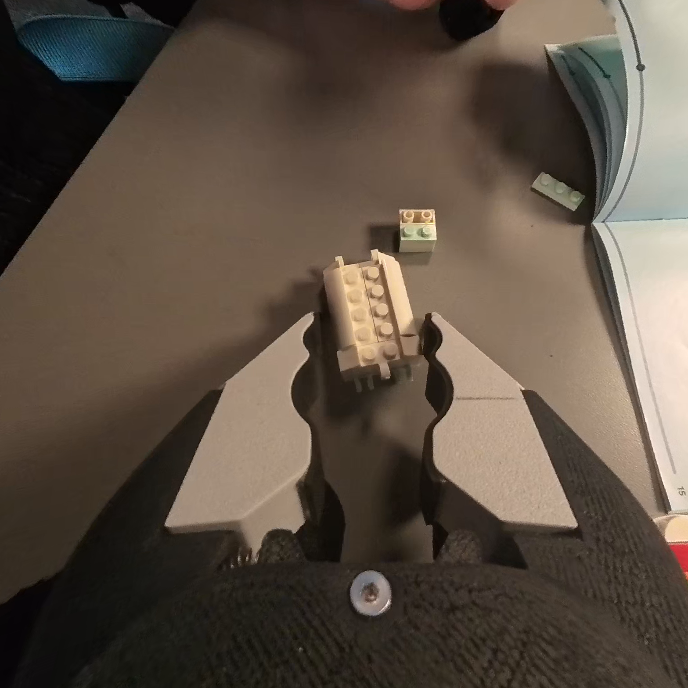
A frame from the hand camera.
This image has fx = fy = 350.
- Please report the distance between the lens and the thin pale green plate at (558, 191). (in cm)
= 16.2
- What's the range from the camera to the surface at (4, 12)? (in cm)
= 19.3
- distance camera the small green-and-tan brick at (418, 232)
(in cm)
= 15.5
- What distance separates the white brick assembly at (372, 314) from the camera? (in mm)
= 137
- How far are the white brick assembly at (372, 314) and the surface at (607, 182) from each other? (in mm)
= 122
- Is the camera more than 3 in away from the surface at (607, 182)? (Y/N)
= Y.
